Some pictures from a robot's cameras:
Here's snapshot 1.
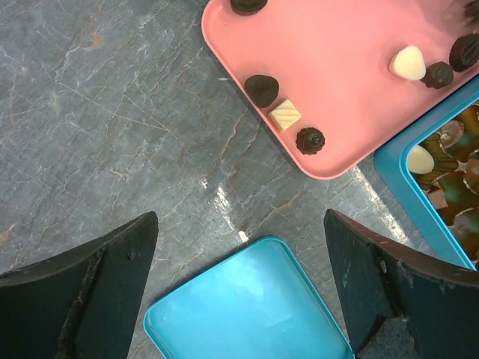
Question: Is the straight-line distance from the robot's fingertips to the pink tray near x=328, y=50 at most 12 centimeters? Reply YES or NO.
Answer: NO.

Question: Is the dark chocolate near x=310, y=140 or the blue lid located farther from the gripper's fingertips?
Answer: The blue lid.

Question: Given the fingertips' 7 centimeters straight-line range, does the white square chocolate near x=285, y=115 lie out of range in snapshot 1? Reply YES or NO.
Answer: YES.

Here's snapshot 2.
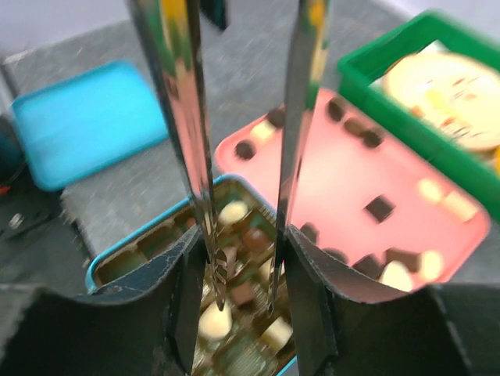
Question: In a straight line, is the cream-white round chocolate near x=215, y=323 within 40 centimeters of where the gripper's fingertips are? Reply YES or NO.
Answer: YES.

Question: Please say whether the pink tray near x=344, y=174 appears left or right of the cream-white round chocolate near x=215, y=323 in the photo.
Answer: Right.

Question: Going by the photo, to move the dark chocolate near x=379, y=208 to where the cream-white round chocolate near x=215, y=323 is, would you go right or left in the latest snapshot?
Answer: Left.

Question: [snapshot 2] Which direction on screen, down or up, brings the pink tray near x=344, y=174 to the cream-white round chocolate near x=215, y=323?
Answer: Down.

